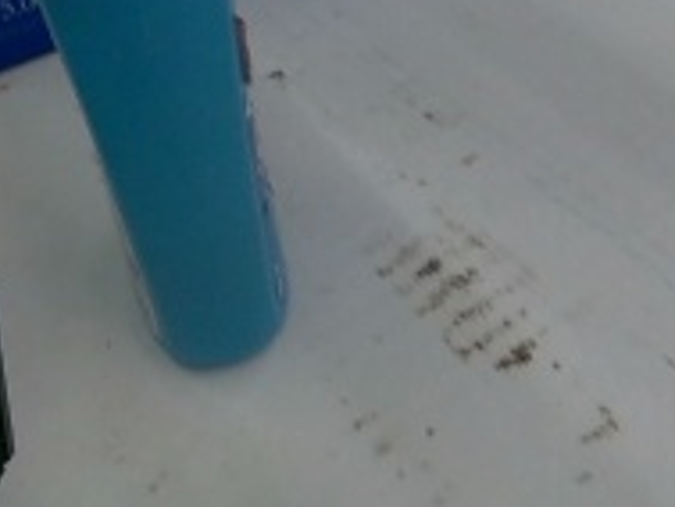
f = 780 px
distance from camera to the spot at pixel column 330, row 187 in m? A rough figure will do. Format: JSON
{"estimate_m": 0.31}
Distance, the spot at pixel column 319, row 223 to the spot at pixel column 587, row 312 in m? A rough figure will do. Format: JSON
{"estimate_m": 0.10}
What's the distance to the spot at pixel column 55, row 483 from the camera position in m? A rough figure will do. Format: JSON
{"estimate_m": 0.23}
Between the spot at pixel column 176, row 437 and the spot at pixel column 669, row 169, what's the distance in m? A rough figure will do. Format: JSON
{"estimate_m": 0.21}
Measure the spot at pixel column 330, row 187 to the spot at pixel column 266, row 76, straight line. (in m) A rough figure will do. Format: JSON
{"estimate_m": 0.08}
